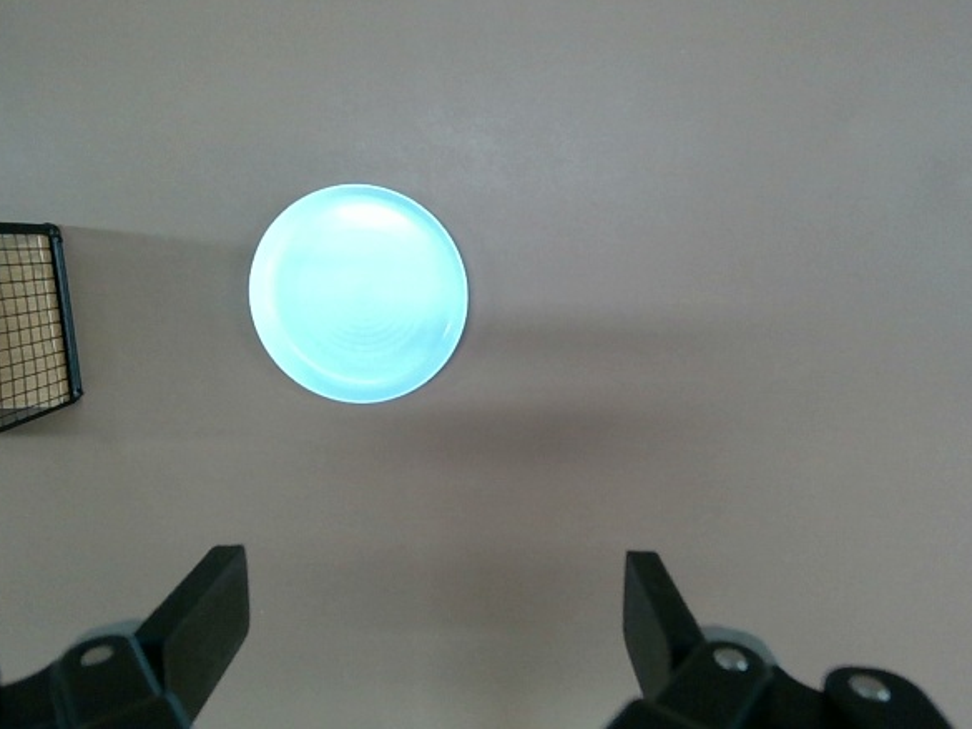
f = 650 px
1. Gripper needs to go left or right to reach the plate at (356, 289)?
Left
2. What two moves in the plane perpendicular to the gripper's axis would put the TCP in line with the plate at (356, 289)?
3.8 inches to the left, then 2.0 inches up
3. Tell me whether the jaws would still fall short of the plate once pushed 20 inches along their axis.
Nope
